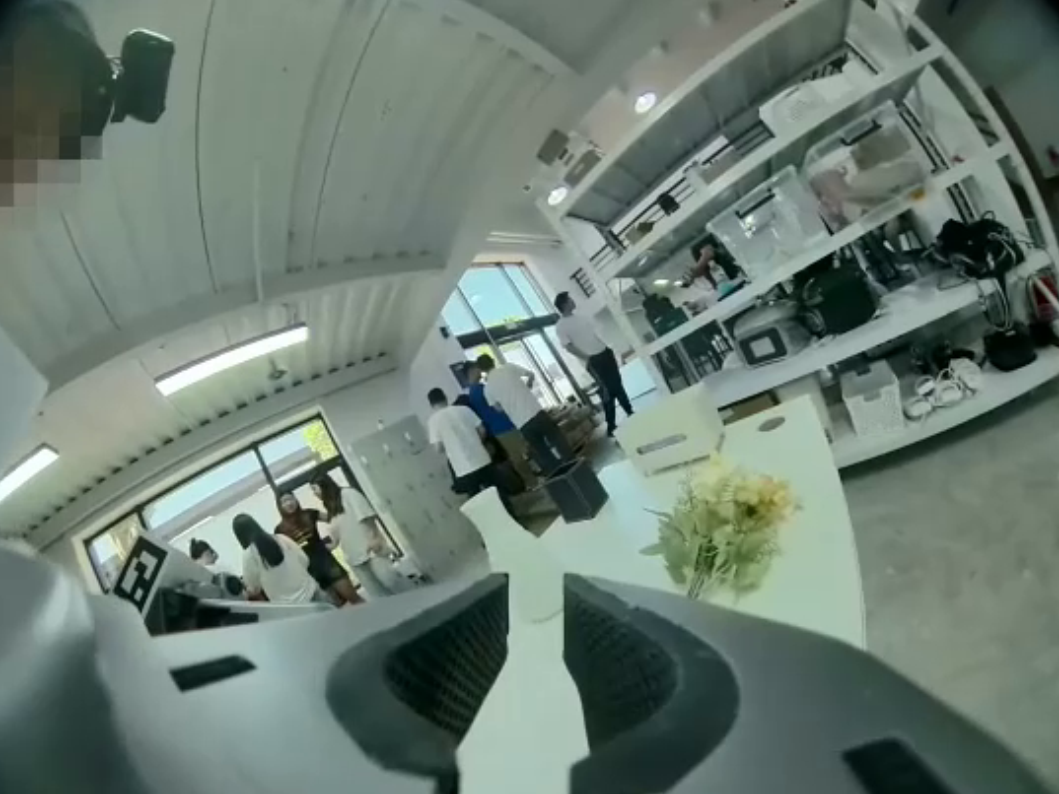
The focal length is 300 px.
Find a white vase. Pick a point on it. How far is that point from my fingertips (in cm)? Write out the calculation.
Where the fingertips would meet: at (515, 571), depth ≈ 10.7 cm
White vase: at (517, 554), depth ≈ 38.3 cm
Ahead = object depth - fingertip depth = 38.3 - 10.7 = 27.6 cm
Right of the fingertips ≈ -1.5 cm
Down from the fingertips ≈ 11.2 cm
Distance = √(ahead² + right² + down²) = √(27.6² + (-1.5)² + 11.2²) = 29.8 cm
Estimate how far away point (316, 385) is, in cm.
302.7
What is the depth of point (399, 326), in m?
3.324
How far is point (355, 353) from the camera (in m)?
3.227
